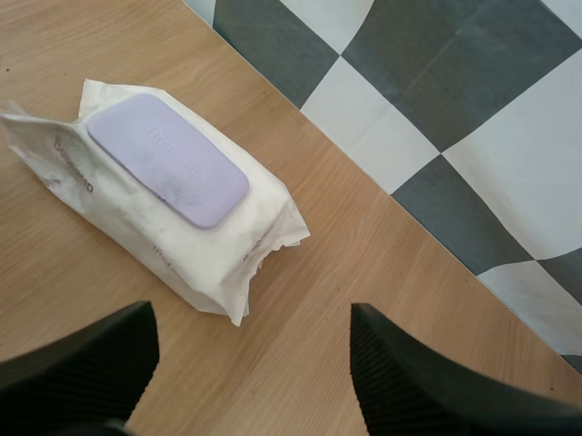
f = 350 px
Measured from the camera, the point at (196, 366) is twenty-eight centimetres away.
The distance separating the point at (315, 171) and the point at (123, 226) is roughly twenty-three centimetres.
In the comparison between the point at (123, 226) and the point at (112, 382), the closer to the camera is the point at (112, 382).
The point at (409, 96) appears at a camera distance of thirty-seven centimetres.
